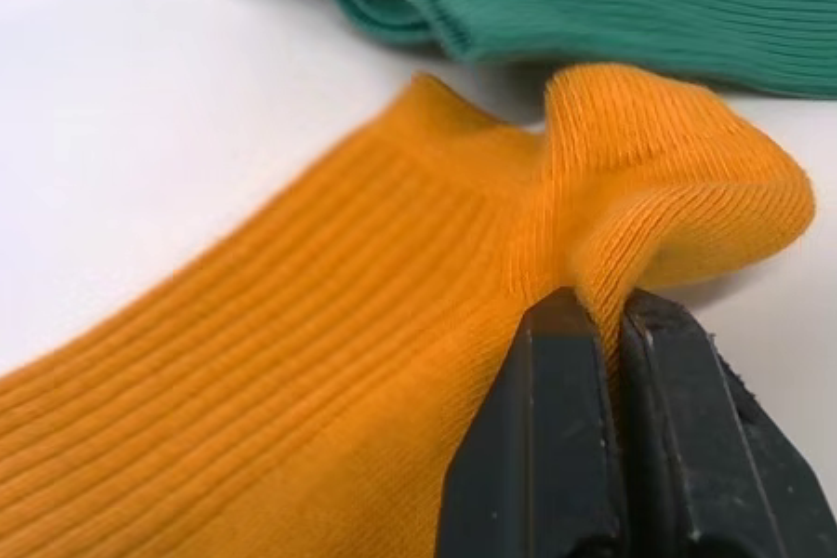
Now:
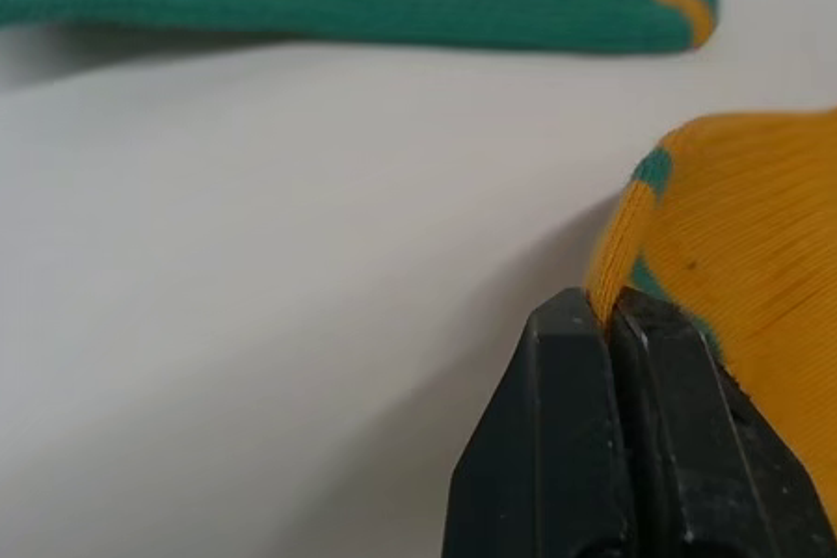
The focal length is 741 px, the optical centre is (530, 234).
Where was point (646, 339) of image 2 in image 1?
on the gripper
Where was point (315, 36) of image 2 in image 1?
[750, 76]
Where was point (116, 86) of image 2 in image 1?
hidden
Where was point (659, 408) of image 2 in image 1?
on the gripper
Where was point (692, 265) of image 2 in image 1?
out of view
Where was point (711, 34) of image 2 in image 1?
out of view
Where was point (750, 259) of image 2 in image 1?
out of view
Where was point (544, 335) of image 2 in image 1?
on the gripper
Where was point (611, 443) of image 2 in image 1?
on the gripper
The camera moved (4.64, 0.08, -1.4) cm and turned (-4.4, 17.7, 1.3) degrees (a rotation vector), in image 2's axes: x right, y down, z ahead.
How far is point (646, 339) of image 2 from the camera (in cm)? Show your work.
Match in image 1: it moves with the camera, so can't triangulate
Depth by eye ≈ 7.6 cm
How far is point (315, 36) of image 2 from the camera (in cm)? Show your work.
Match in image 1: (750, 76)
Lens distortion: small
Corrected for the turn = (750, 76) rotated by (4.4, -17.7, -1.3) degrees = (513, 21)
Shift in x = 513 - 315 = 198 px
Pixels from centre = 513 - 530 = -17 px
Depth = (focal length × move right - pixels from centre × move ahead) / shift = (741 × 4.64 - (-17) × (-1.4)) / 198 = (3438.24 - 23.8) / 198 = 3414.44 / 198 = 17.2 cm
